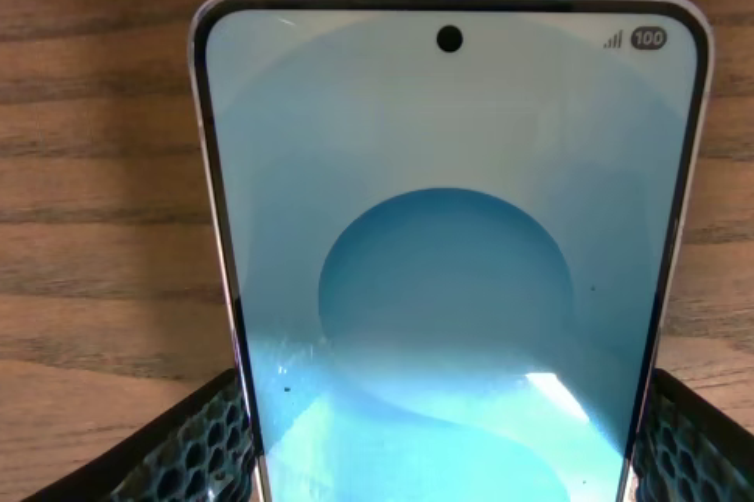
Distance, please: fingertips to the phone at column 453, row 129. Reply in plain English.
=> The phone at column 453, row 129 is located 5.3 cm from the end effector's fingertips.
